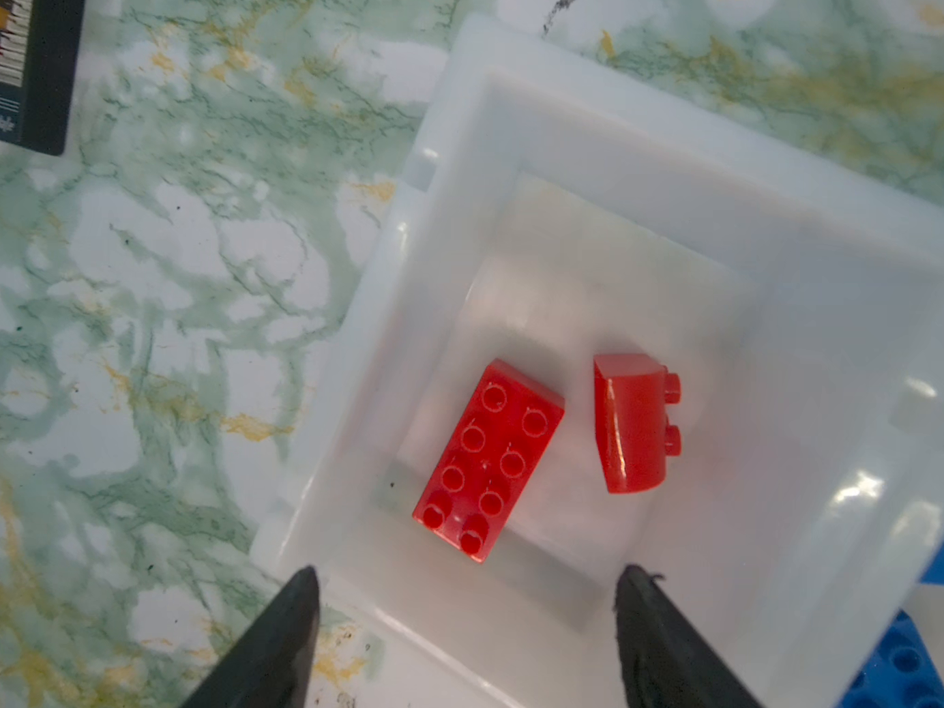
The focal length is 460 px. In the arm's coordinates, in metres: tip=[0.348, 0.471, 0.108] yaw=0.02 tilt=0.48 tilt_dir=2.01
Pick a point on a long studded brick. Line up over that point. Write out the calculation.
Long studded brick: pixel (485, 458)
Where the gripper would land: (501, 474)
Offset right in the image ≈ -0.006 m
Offset up in the image ≈ 0.005 m
Image right, in the arm's axes = (cos(yaw), sin(yaw)) = (cos(0.02), sin(0.02)) = (1.000, 0.020)
Image up, in the arm's axes = (-sin(yaw), cos(yaw)) = (-0.020, 1.000)
Move = offset right × image right + offset up × image up = -0.006 × (1.000, 0.020) + 0.005 × (-0.020, 1.000) = (-0.006, 0.005) m
New position = tip + move = (0.348, 0.471) + (-0.006, 0.005) = (0.342, 0.476) m
Distance to move = √((-0.006)² + 0.005²) = 0.008 m
Lined up before the move (within 0.02 m)? 0.008 < 0.02, so yes
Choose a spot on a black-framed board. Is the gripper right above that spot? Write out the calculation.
Black-framed board: pixel (1, 33)
Where the gripper would land: (501, 474)
Offset right in the image ≈ -0.226 m
Offset up in the image ≈ 0.173 m
Image right, in the arm's axes = (cos(yaw), sin(yaw)) = (cos(0.02), sin(0.02)) = (1.000, 0.020)
Image up, in the arm's axes = (-sin(yaw), cos(yaw)) = (-0.020, 1.000)
Move = offset right × image right + offset up × image up = -0.226 × (1.000, 0.020) + 0.173 × (-0.020, 1.000) = (-0.229, 0.168) m
New position = tip + move = (0.348, 0.471) + (-0.229, 0.168) = (0.119, 0.639) m
Distance to move = √((-0.229)² + 0.168²) = 0.284 m
Lined up (within 0.02 m)? 0.284 ≥ 0.02, so no
